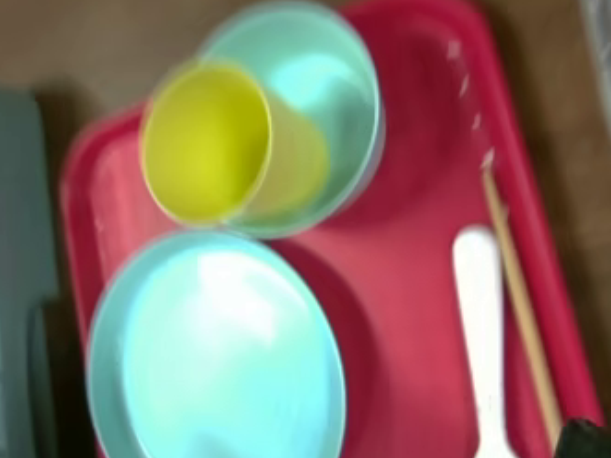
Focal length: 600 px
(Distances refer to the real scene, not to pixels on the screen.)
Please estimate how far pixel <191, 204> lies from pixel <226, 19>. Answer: My estimate is 6.0in.
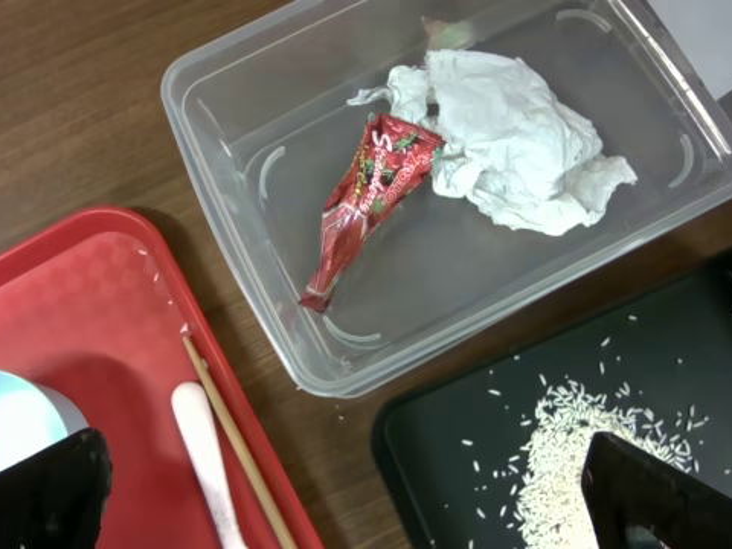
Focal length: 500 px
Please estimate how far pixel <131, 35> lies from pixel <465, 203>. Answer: My estimate is 11.0in.
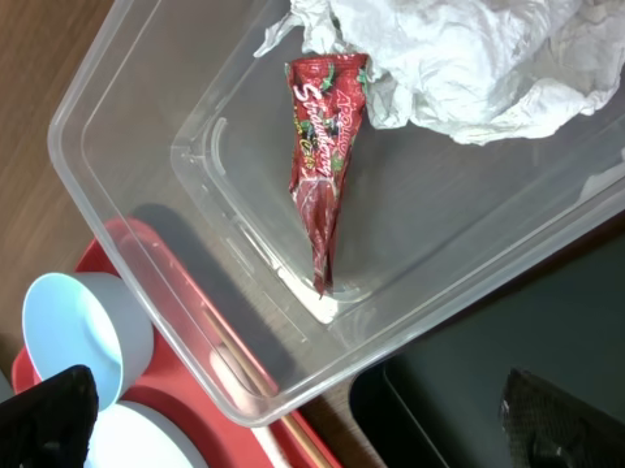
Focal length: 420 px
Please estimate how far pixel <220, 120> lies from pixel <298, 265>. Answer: My estimate is 4.4in.
